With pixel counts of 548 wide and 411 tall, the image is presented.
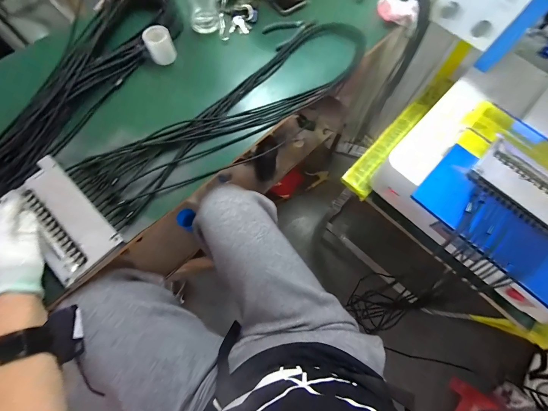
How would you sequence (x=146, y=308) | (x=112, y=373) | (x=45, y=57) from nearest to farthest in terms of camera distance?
(x=112, y=373)
(x=146, y=308)
(x=45, y=57)

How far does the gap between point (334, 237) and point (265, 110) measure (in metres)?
0.70

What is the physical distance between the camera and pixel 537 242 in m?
0.44

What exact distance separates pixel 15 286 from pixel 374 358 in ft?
1.79

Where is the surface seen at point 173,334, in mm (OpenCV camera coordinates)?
(-175, 226, 445)

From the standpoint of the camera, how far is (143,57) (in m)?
0.54

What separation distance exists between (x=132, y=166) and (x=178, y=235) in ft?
1.32

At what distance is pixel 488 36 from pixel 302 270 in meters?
0.65

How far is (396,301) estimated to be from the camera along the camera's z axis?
2.007ft

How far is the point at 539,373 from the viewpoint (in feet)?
2.44

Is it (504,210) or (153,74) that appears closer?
(504,210)

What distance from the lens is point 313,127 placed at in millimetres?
1002

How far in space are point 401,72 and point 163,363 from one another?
90.7cm

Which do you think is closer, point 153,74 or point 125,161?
point 125,161

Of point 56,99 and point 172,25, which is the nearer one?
point 56,99

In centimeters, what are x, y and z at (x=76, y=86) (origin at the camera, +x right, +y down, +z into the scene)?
(-37.2, -22.4, 48.1)

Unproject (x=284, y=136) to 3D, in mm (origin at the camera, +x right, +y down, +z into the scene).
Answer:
(39, -251, 923)

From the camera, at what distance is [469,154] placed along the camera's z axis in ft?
1.62

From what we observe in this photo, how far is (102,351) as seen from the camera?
1.271 feet

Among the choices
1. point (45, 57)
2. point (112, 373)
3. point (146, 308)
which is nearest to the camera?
point (112, 373)

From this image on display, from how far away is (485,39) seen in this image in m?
0.56

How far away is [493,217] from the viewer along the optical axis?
0.45 m

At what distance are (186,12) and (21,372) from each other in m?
0.68
